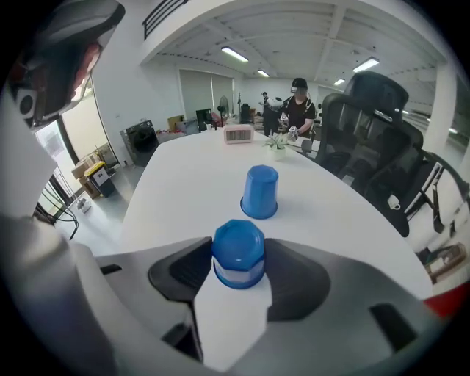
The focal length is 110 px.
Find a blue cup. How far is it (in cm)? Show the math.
Position in the image: (258, 204)
Endpoints: (258, 219), (260, 165)
Size in pixels = √((260 - 258)² + (219 - 165)²) = 54 px
Real size ≈ 9.2 cm
Depth = focal length · real size / size in pixels = 110 · 9.2 / 54 = 18.7 cm
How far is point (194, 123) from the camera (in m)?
3.08
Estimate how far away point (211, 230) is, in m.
0.17
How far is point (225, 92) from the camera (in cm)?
428.6
